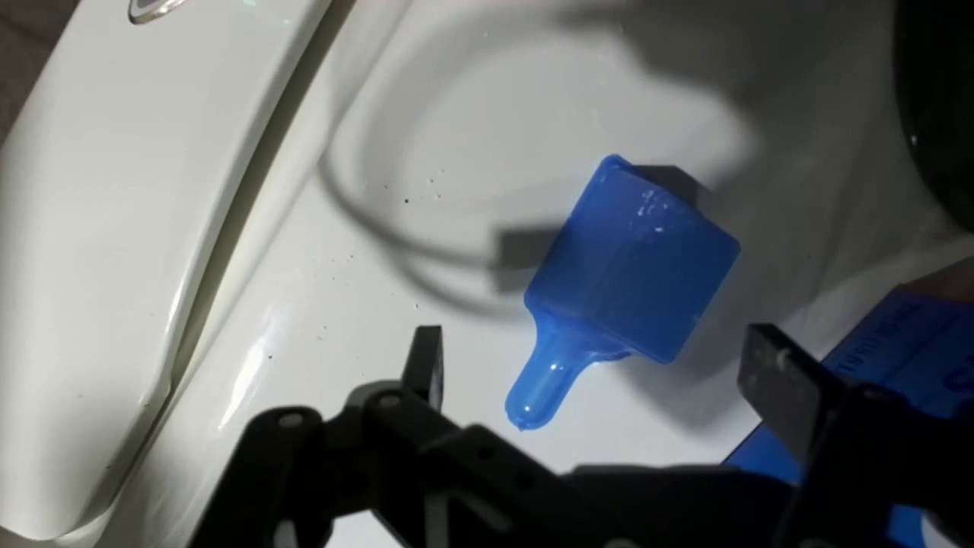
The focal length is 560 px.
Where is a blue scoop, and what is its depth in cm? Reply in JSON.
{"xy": [641, 257], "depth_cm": 20.4}
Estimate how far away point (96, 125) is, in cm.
23.8
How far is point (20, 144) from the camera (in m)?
0.246
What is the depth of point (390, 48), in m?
0.214
